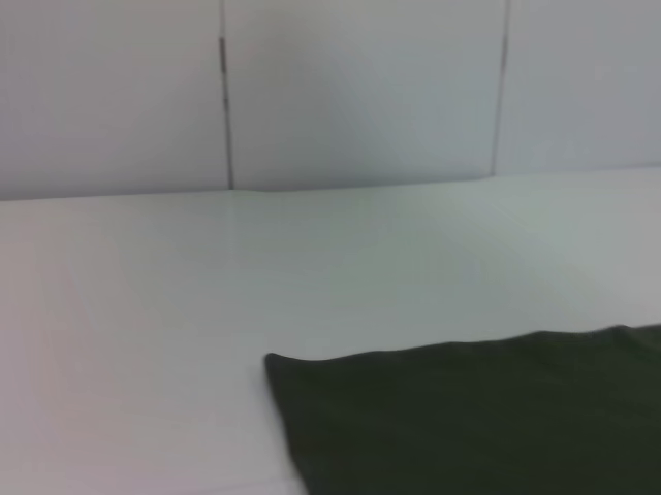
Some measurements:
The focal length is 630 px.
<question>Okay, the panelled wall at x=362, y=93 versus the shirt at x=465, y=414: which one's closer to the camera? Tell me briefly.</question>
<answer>Should be the shirt.</answer>
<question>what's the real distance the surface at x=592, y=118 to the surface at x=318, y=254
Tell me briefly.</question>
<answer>Straight line: 56.3 cm.</answer>
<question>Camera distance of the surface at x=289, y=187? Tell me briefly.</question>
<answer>Maybe 89.1 cm.</answer>
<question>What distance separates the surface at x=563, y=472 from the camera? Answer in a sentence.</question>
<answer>The camera is 33.1 cm from the surface at x=563, y=472.</answer>
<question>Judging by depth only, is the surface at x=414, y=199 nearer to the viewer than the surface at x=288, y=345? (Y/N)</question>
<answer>N</answer>
